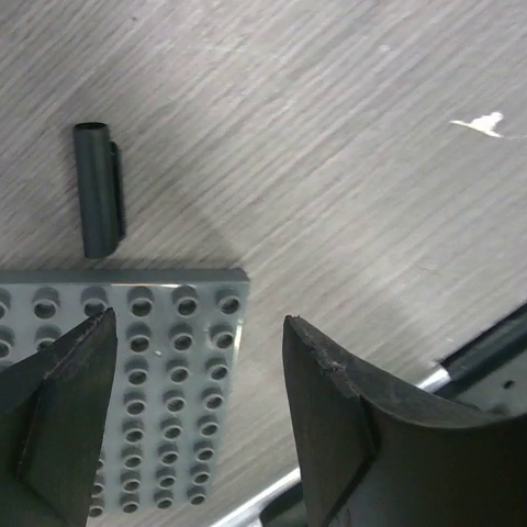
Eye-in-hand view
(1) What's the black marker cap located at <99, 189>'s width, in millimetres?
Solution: 13 millimetres.
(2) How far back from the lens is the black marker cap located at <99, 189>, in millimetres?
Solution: 145 millimetres.
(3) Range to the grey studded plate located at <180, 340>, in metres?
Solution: 0.185 metres.
